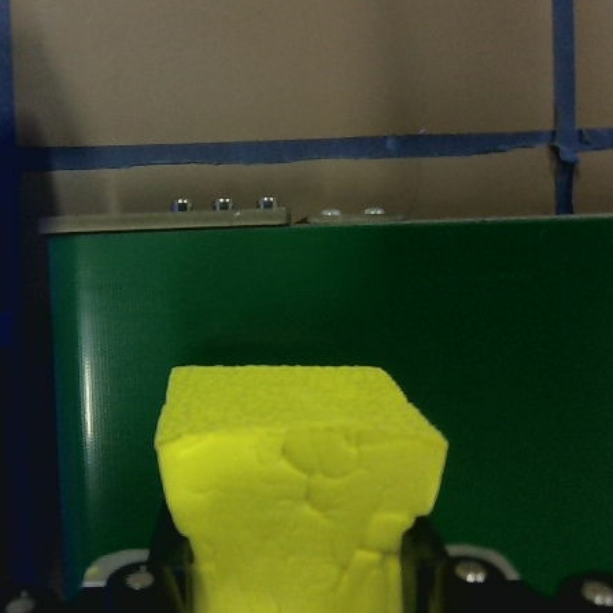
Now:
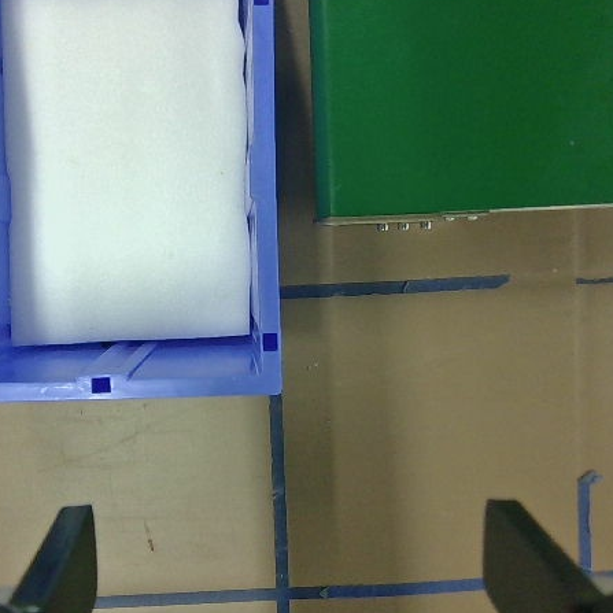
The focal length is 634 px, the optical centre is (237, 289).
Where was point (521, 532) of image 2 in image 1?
on the gripper
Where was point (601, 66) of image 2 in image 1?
[594, 374]
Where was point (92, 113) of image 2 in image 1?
out of view
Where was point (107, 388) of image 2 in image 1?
out of view
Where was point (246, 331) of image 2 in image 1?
out of view
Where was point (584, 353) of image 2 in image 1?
out of view
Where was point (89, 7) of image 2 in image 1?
out of view
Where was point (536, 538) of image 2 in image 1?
on the gripper
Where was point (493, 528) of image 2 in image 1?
on the gripper
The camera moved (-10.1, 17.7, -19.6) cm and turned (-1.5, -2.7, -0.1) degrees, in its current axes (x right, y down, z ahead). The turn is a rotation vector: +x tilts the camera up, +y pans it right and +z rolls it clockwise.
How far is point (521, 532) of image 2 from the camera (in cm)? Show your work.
Same point in image 1: it moves with the camera, so can't triangulate
Depth ≈ 12.4 cm
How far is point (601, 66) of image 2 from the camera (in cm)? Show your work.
Same point in image 1: (594, 374)
Lens distortion: small
Without the rotation = (594, 374) rotated by (1.5, 2.7, 0.1) degrees = (633, 360)
Shift in y = 360 - 66 = 294 px
Pixels from centre = 360 - 289 = 71 px
Depth = (focal length * move down - pixels from centre * move ahead) / shift = (634 * 17.7 - 71 * (-19.6)) / 294 = (11221.8 - (-1391.6)) / 294 = 12613.4 / 294 = 42.9 cm
